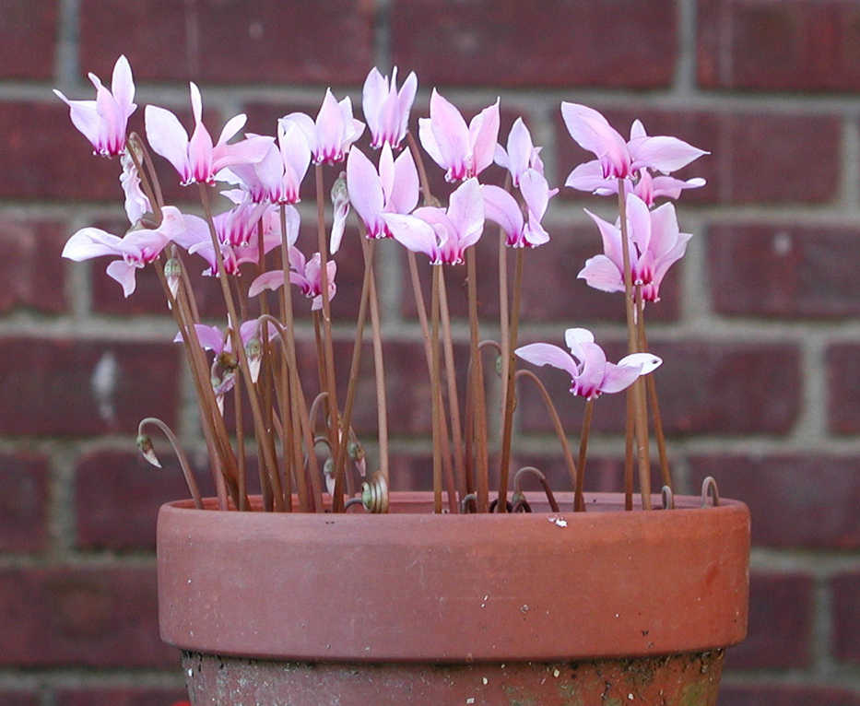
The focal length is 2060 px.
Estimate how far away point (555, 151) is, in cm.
89.3
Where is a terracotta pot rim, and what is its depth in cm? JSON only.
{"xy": [457, 581], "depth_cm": 56.6}
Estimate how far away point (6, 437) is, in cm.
87.5
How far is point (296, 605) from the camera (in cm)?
57.1
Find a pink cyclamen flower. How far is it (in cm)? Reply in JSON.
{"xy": [590, 363], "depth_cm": 59.6}
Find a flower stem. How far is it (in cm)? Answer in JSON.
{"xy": [328, 333], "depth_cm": 62.9}
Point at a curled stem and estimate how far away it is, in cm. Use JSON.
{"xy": [178, 455], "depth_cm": 65.5}
